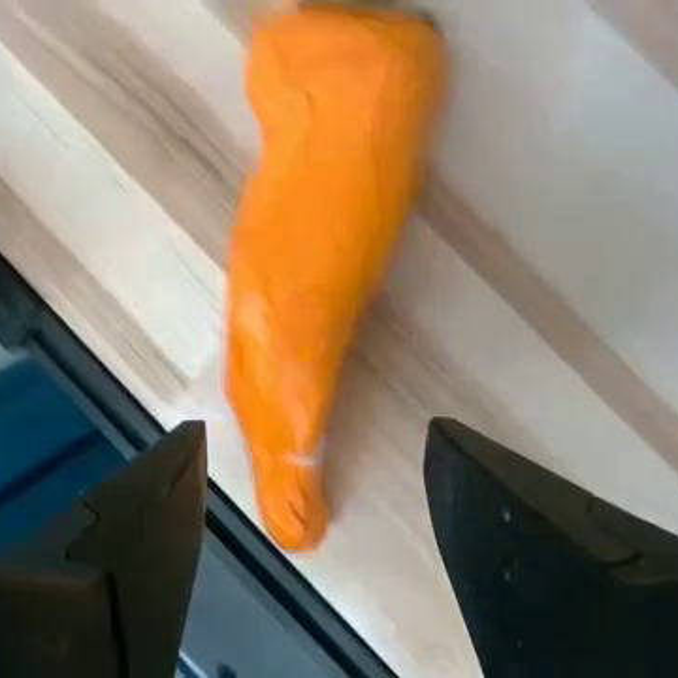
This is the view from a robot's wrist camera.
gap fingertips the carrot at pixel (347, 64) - 0.063 m.
